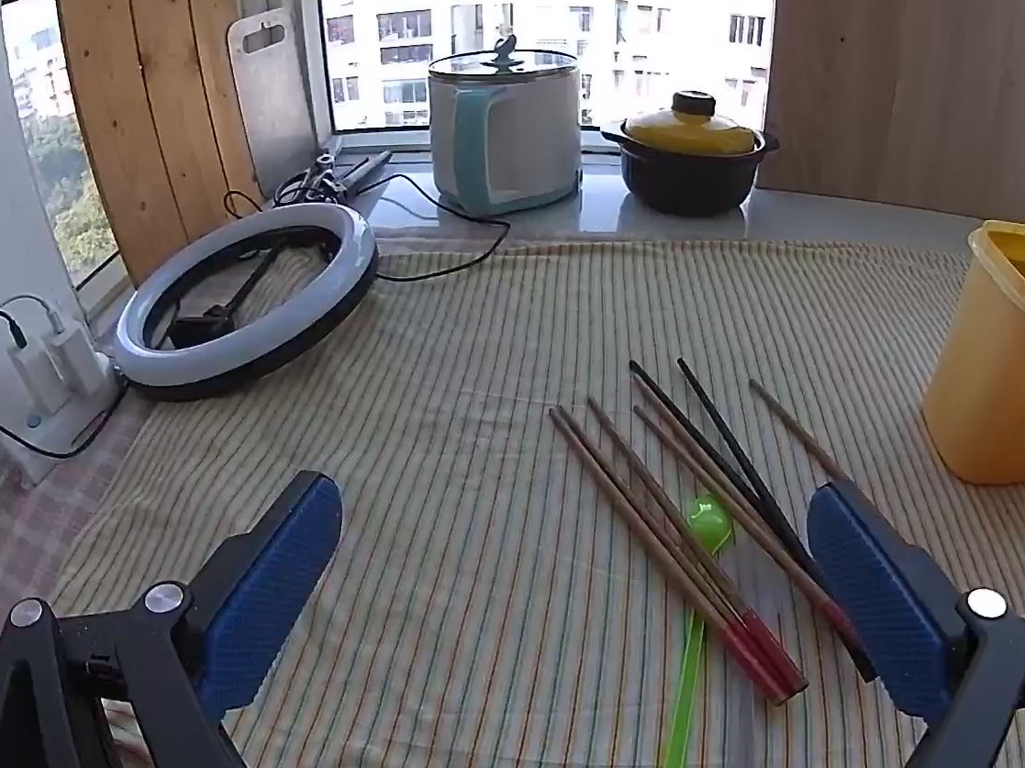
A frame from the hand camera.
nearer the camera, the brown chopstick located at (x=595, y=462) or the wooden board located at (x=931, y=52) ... The brown chopstick.
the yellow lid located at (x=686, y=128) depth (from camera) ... 55.5 centimetres.
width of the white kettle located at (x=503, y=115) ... 15.5 centimetres.
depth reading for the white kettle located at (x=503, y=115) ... 51.0 centimetres.
